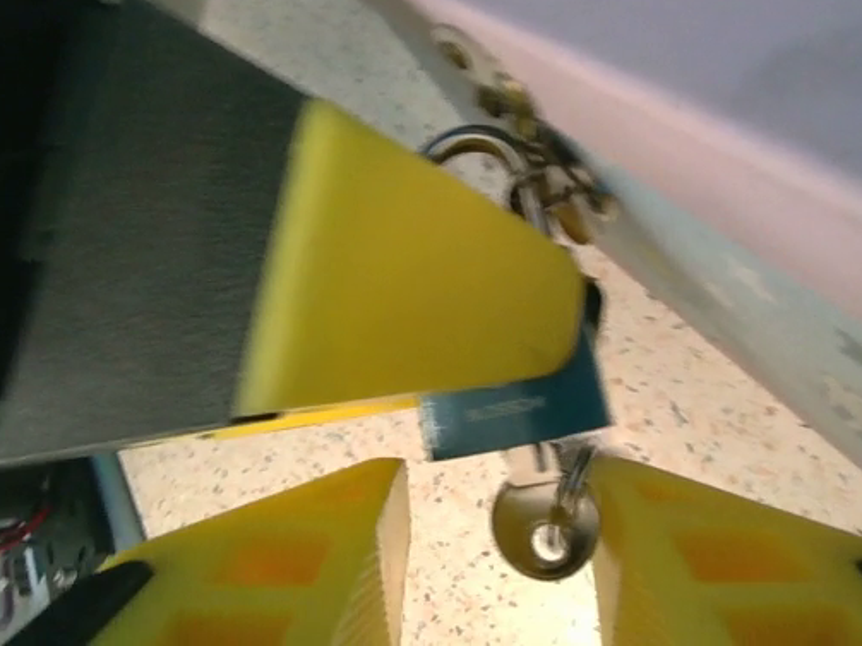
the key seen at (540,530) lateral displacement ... Right 5mm.
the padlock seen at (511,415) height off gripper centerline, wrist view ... Up 15mm.
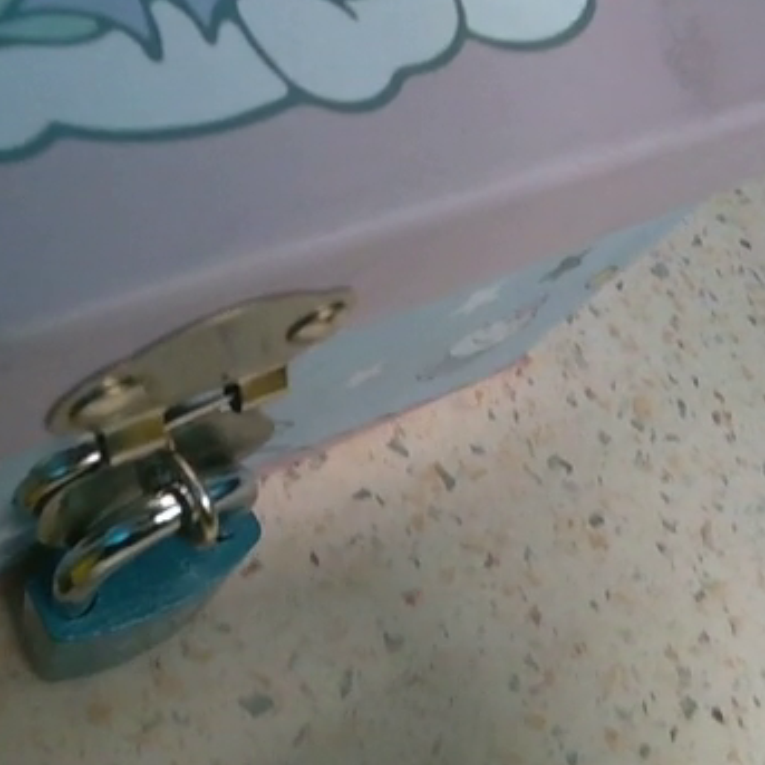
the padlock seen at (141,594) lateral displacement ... Left 23mm.
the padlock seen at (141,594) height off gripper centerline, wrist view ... Up 13mm.
